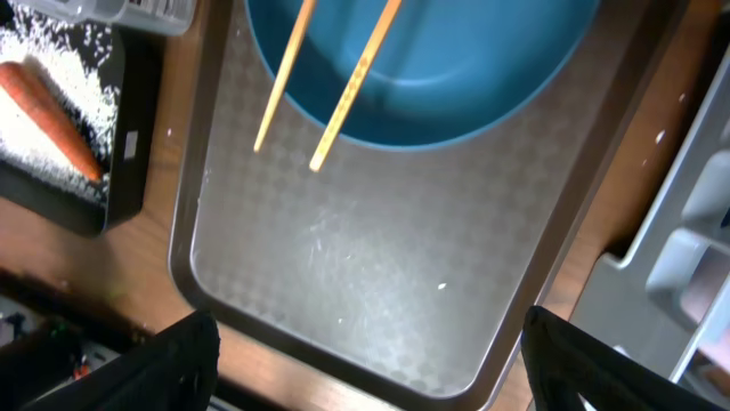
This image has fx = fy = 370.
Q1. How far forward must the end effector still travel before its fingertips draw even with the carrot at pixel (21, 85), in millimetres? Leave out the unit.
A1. 274

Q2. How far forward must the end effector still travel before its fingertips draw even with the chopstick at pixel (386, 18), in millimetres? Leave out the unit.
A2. 155

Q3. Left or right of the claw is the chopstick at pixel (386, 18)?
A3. right

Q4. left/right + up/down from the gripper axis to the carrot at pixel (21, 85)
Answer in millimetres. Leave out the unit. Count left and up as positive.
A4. [311, 31]

